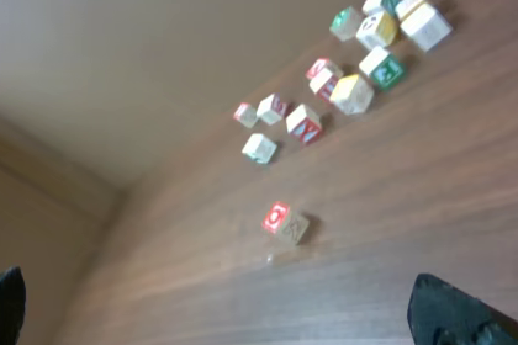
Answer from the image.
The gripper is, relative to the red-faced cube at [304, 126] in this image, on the left.
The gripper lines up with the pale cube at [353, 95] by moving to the right.
